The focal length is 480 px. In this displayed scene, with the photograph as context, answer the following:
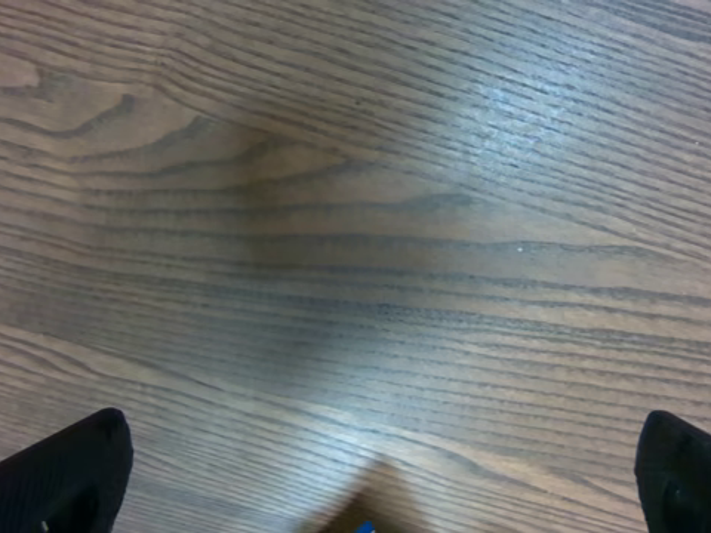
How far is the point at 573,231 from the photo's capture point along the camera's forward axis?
0.204 metres

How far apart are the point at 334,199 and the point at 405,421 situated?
0.115 m

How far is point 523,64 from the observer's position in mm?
186

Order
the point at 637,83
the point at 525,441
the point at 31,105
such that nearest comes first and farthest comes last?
the point at 637,83
the point at 31,105
the point at 525,441

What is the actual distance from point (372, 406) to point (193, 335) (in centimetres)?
9.3

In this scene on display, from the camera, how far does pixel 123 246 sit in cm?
22.1

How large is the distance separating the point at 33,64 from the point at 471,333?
21.9 cm

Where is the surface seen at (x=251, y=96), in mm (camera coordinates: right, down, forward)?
(-42, -69, 198)

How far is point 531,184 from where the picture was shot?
0.199m

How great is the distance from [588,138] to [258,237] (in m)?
0.146

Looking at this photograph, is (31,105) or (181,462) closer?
(31,105)

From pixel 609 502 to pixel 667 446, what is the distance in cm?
20.5

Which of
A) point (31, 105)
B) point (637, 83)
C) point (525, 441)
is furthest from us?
point (525, 441)

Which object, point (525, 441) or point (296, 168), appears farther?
point (525, 441)

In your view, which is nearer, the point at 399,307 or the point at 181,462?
the point at 399,307

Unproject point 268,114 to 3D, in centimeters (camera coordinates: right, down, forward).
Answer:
(-3.5, -6.2, 19.9)

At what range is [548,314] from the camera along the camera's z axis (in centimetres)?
21.6

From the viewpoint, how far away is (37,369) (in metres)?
0.244

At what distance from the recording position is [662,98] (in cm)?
18.6

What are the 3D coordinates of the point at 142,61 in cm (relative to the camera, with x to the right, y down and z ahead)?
(-8.6, -8.3, 19.7)

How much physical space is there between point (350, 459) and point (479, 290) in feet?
0.362

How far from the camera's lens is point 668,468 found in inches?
3.11

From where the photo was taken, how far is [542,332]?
0.717ft
